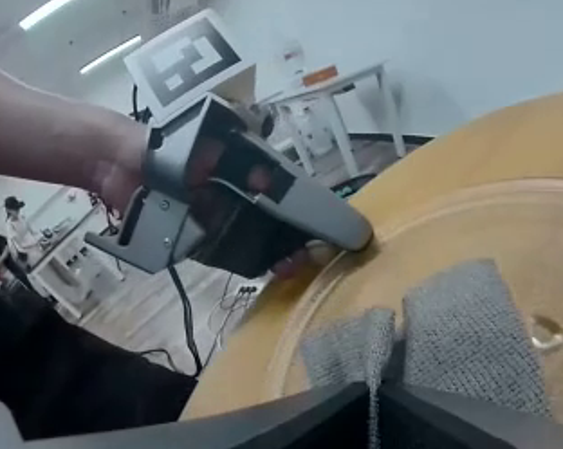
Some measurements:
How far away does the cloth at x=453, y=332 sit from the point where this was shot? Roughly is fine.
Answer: 9 centimetres.
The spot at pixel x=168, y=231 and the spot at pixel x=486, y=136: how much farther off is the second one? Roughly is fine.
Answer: 7 centimetres.
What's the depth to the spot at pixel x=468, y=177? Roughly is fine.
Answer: 20 centimetres.
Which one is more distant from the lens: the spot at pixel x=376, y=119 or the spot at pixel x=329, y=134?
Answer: The spot at pixel x=329, y=134.
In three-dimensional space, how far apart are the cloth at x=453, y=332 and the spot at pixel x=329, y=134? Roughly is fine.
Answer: 301 centimetres.
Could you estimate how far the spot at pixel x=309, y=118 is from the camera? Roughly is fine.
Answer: 287 centimetres.
